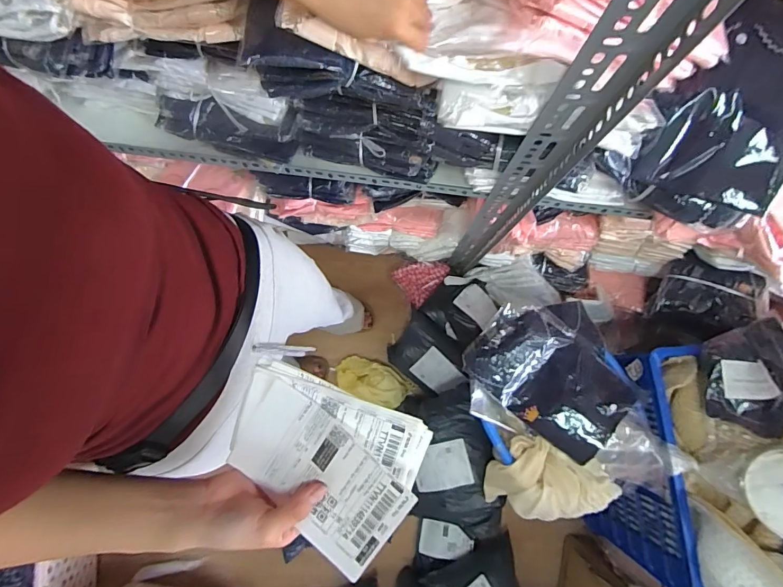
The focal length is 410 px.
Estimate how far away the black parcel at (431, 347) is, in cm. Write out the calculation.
Endpoints: (403, 330), (464, 382)
True size ≈ 23.7 cm
Apparent size = √((464 - 403)² + (382 - 330)²) = 80 px
Distance from the camera = focal length × true size / apparent size = 410 × 23.7 / 80 = 121.5 cm
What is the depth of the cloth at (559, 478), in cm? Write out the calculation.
Endpoints: (490, 461), (603, 510)
True size ≈ 26.8 cm
Apparent size = √((603 - 490)² + (510 - 461)²) = 123 px
Distance from the camera = focal length × true size / apparent size = 410 × 26.8 / 123 = 89.3 cm
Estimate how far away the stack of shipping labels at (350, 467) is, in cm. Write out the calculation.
Endpoints: (234, 430), (413, 507)
True size ≈ 17.3 cm
Apparent size = √((413 - 234)² + (507 - 430)²) = 195 px
Distance from the camera = focal length × true size / apparent size = 410 × 17.3 / 195 = 36.4 cm
